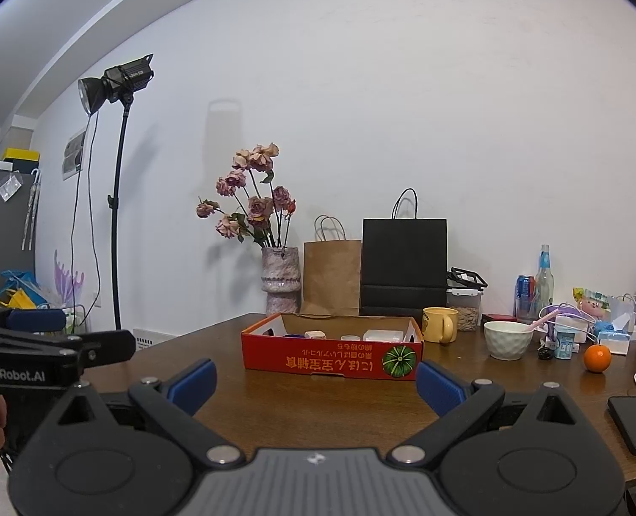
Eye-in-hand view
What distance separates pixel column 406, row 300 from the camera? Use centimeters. Pixel column 406, row 300 sits about 87.1 centimeters away.
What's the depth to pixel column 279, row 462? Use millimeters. Estimated at 50 millimeters.
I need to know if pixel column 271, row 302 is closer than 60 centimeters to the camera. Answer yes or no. No
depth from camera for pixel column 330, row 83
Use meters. Looks like 1.061 meters.
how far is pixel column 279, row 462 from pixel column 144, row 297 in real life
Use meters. Looks like 1.589 meters.
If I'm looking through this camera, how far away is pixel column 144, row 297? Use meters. About 1.385 meters from the camera.
